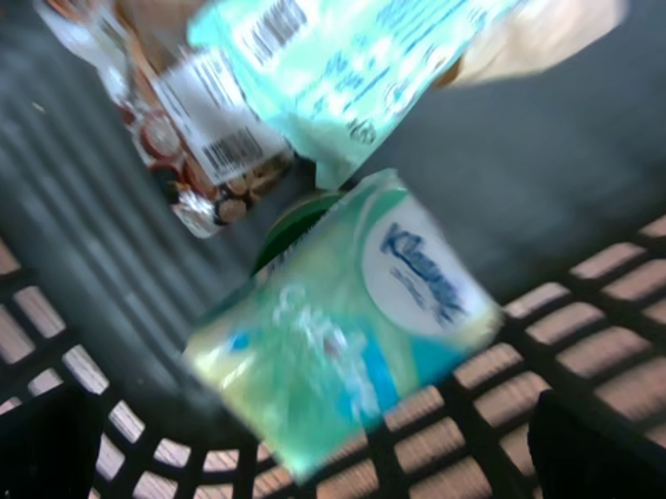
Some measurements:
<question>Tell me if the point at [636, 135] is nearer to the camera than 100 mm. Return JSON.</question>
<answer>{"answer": false}</answer>
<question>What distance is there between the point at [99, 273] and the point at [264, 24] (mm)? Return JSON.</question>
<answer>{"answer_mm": 148}</answer>
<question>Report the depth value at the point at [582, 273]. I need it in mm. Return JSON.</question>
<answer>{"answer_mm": 211}</answer>
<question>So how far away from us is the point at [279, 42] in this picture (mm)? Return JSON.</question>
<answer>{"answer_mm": 156}</answer>
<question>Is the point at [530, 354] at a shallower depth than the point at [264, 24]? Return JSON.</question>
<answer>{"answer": false}</answer>
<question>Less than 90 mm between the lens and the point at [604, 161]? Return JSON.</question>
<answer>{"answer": false}</answer>
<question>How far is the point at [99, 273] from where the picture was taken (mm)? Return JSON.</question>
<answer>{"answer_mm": 223}</answer>
